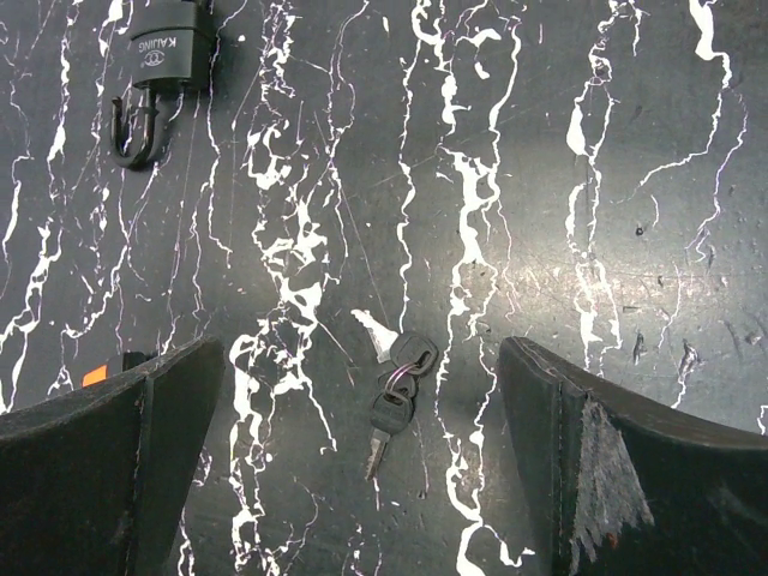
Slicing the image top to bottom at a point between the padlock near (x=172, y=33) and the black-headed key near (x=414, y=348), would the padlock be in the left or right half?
left
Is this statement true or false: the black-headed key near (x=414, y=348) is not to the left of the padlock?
true
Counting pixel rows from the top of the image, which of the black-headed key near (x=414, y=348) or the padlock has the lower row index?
the padlock
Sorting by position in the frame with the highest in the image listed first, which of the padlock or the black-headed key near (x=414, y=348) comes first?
the padlock
